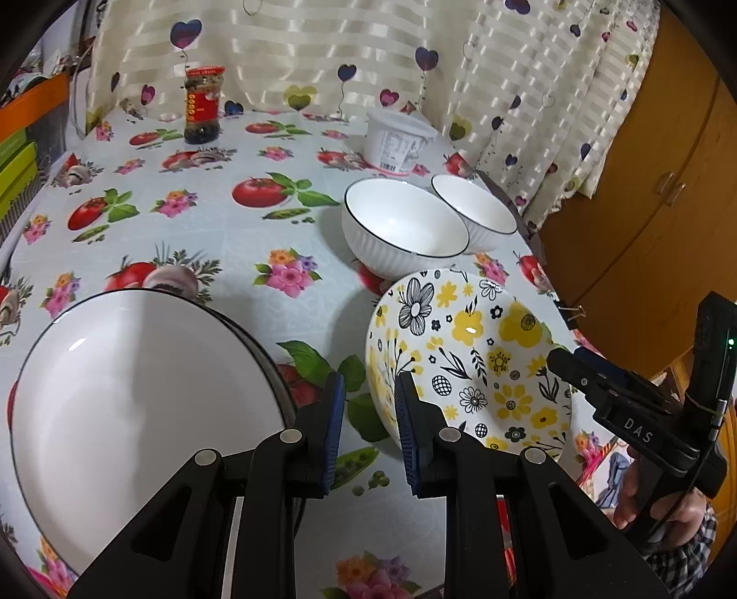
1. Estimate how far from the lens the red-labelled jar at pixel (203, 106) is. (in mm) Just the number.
302
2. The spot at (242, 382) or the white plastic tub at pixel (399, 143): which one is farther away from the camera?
white plastic tub at pixel (399, 143)
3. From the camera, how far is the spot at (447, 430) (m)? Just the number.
0.079
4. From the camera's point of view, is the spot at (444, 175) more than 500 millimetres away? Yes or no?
no
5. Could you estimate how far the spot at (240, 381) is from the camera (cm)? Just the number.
13.0
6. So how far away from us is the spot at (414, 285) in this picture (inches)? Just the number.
8.2
